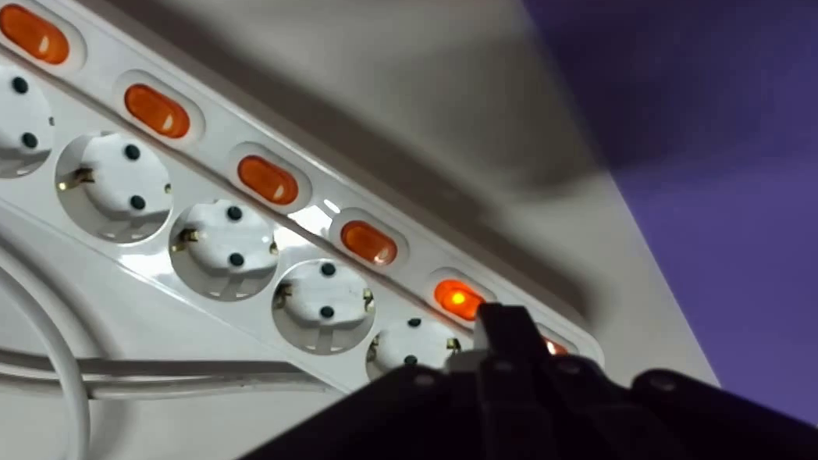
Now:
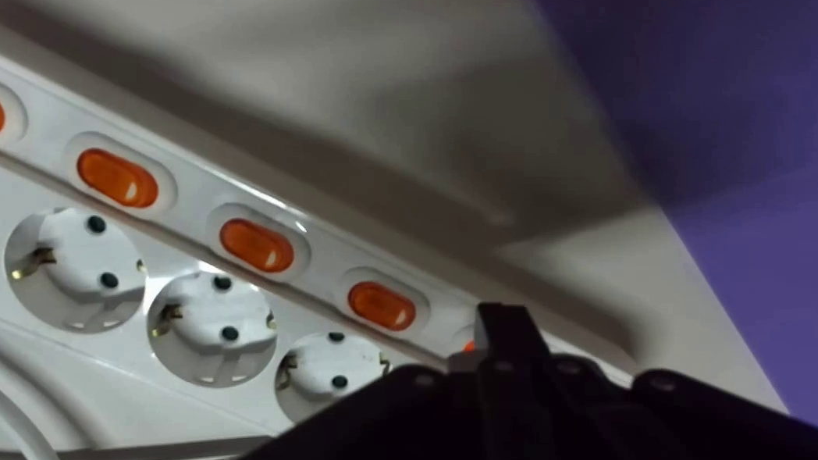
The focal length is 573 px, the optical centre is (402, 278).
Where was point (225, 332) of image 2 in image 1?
[233, 258]
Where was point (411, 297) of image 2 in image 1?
[394, 238]
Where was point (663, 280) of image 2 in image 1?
[615, 252]
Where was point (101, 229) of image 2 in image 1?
[135, 156]
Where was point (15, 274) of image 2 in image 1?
[61, 186]
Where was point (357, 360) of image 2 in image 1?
[344, 293]
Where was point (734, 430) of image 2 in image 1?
on the gripper
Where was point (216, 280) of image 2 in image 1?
[229, 211]
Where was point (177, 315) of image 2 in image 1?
[193, 238]
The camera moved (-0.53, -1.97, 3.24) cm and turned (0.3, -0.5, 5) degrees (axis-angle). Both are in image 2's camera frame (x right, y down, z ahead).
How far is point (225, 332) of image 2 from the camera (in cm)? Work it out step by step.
Match in image 1: (233, 258)
Lens distortion: small
With the camera's turn undone = (233, 258) rotated by (-0.3, 0.5, -5) degrees = (237, 276)
Shift in y = 276 − 332 = -56 px
Pixels from centre = 276 − 278 = -2 px
Depth = (focal length × move down − pixels from centre × move ahead) / shift = (573 × (-1.97) − (-2) × 3.24) / (-56) = (-1128.81 − (-6.48)) / (-56) = -1122.33 / (-56) = 20.0 cm
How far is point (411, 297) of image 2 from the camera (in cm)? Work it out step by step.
Match in image 1: (394, 238)
Lens distortion: small
With the camera's turn undone = (394, 238) rotated by (-0.3, 0.5, -5) degrees = (396, 242)
Shift in y = 242 − 297 = -55 px
Pixels from centre = 242 − 278 = -36 px
Depth = (focal length × move down − pixels from centre × move ahead) / shift = (573 × (-1.97) − (-36) × 3.24) / (-55) = (-1128.81 − (-116.64)) / (-55) = -1012.17 / (-55) = 18.4 cm
